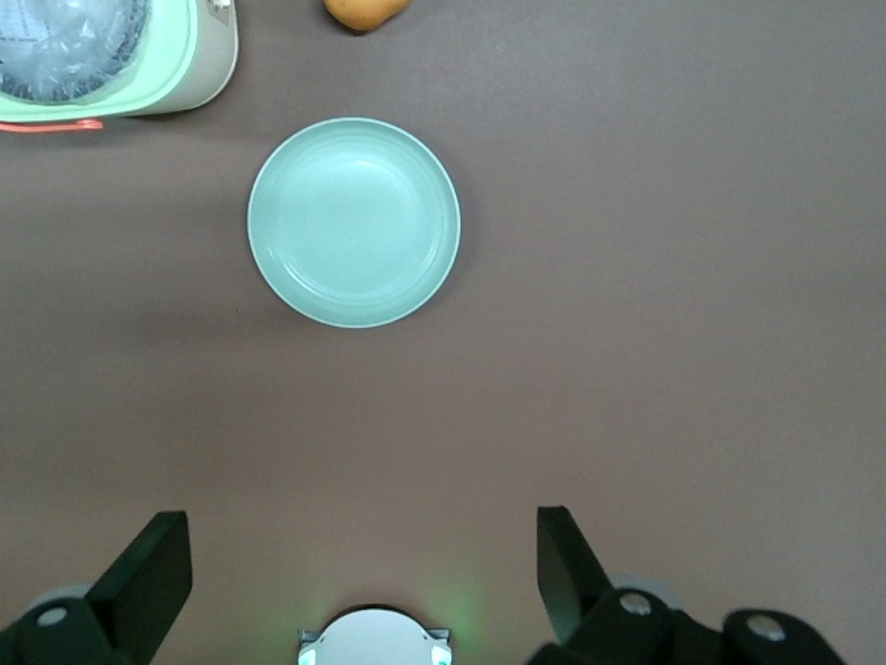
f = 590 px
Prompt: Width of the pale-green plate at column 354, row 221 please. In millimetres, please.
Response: 201 millimetres.

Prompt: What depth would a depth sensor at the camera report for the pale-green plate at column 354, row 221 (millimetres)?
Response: 565 millimetres.

